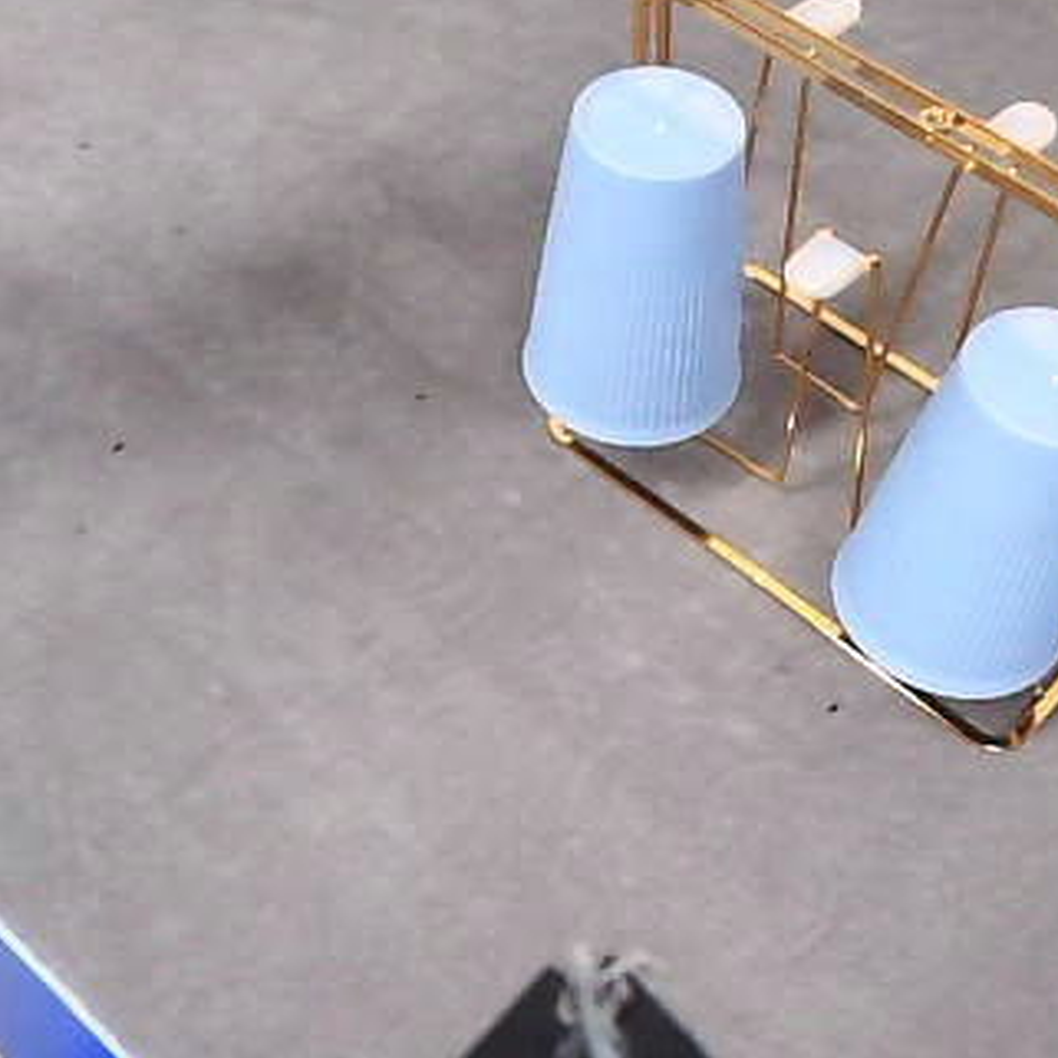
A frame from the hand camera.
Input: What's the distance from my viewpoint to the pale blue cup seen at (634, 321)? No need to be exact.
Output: 49cm
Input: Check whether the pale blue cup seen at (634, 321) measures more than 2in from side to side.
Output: yes
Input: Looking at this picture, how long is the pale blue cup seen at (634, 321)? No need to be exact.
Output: 12cm
